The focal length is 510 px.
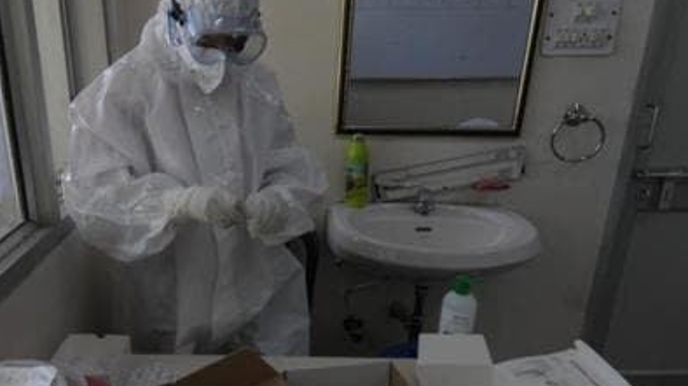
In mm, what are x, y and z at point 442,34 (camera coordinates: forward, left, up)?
(1605, -285, 478)

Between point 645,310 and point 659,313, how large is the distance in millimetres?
57

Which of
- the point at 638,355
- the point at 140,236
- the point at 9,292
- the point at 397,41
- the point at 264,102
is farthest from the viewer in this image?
the point at 638,355

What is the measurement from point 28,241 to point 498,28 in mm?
1408

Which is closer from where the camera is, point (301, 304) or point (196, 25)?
point (196, 25)

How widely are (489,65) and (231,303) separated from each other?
1.09m

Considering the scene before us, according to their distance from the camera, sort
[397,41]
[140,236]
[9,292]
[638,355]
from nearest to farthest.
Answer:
[9,292] < [140,236] < [397,41] < [638,355]

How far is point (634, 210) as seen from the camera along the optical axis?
6.29 ft

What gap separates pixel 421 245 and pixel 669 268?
1.01 meters

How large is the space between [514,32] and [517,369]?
3.58ft

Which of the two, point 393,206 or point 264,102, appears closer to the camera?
point 264,102

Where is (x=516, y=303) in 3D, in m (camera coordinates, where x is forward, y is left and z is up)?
(1.91, -0.59, -0.39)

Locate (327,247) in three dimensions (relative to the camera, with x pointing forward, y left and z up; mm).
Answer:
(1694, 63, -181)

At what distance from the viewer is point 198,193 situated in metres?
0.93

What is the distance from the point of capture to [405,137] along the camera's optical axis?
1682mm

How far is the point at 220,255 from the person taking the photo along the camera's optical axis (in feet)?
3.52

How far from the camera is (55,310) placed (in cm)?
89

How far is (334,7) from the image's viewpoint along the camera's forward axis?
60.0 inches

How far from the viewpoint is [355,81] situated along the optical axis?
1.60 m

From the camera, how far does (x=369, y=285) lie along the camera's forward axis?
5.87 feet

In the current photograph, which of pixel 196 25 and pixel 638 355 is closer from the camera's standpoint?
pixel 196 25

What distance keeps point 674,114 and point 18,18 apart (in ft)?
6.30

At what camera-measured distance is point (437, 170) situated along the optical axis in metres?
1.72
